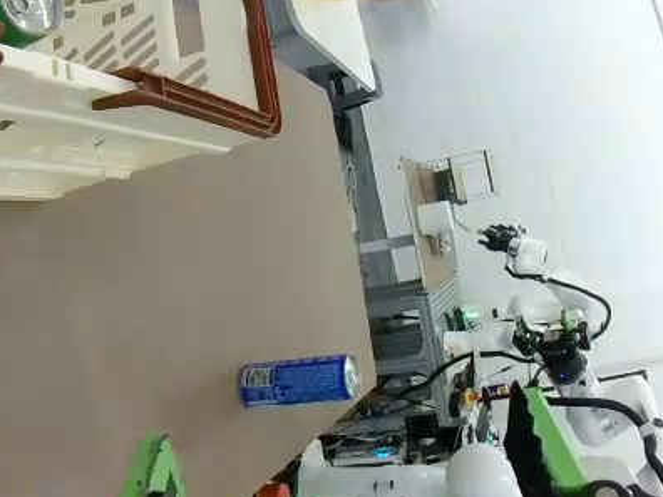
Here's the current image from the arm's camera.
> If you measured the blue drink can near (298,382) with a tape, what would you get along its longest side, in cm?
13.9
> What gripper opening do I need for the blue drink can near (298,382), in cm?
5.0
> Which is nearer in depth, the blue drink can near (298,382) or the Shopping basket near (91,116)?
Shopping basket
